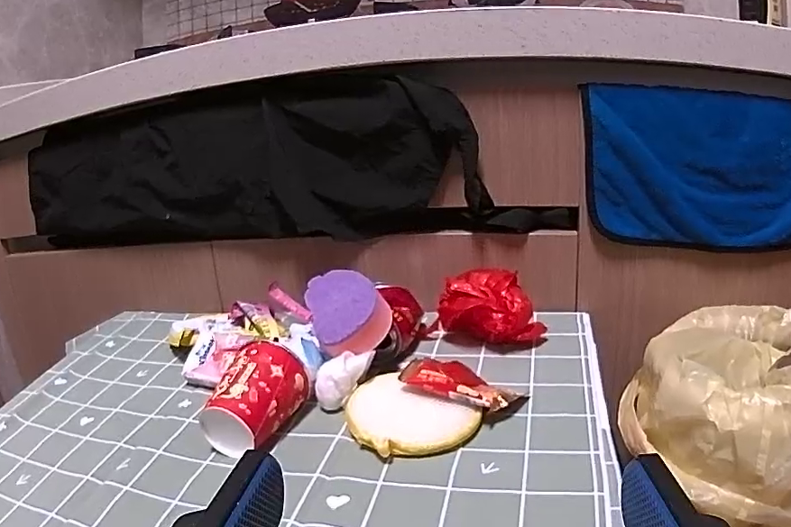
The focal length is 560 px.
Carrying the yellow bag at pixel (751, 413) to the crumpled red bag at pixel (485, 306) means a horizontal move to the left in the frame.
Sliding the purple sponge at pixel (345, 315) over to the yellow bag at pixel (751, 413) would move it in the image in this vertical direction: down.
The purple sponge at pixel (345, 315), when compared with the yellow bag at pixel (751, 413) in the photo, sits on the left.
